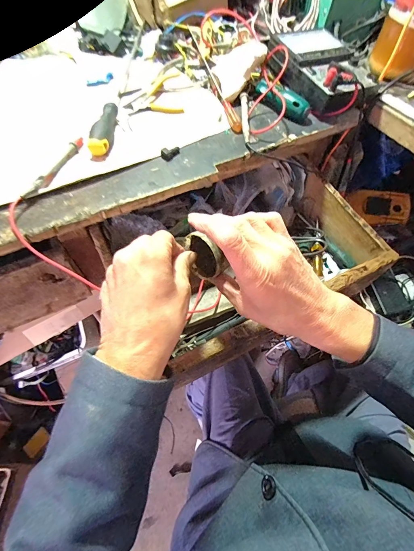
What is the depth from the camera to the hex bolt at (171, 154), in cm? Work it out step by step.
Opposite edges: (160, 153), (179, 153)
True span parallel to the image plane ≈ 2.6 cm
Span in the image = 179 - 160 = 19 px
Focal length ≈ 290 px
Depth = focal length · true span / span in the image = 290 · 2.6 / 19 = 39.7 cm
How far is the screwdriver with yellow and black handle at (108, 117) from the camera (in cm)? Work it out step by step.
Opposite edges: (140, 26), (99, 161)
True span parallel to the image plane ≈ 22.5 cm
Span in the image = √((140 - 99)² + (161 - 26)²) = 141 px
Depth = focal length · true span / span in the image = 290 · 22.5 / 141 = 46.3 cm
